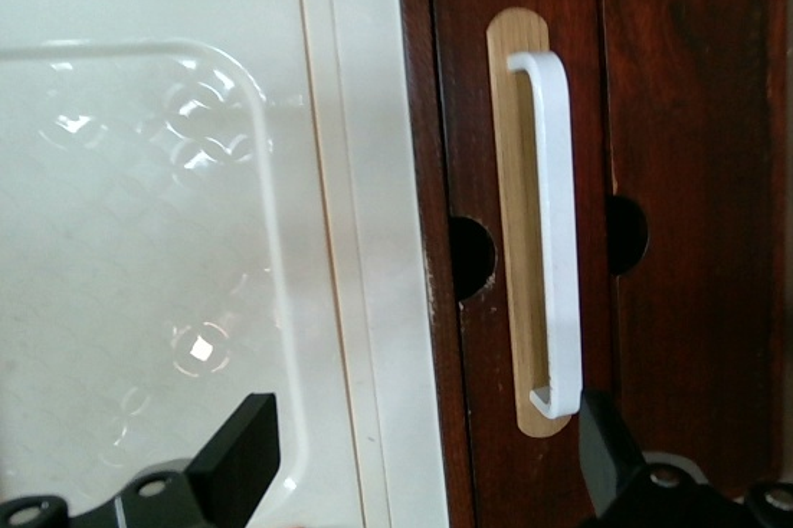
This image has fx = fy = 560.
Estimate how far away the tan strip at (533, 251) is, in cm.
27.7
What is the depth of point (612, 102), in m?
0.270
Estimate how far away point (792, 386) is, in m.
0.324
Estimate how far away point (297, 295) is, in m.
0.242
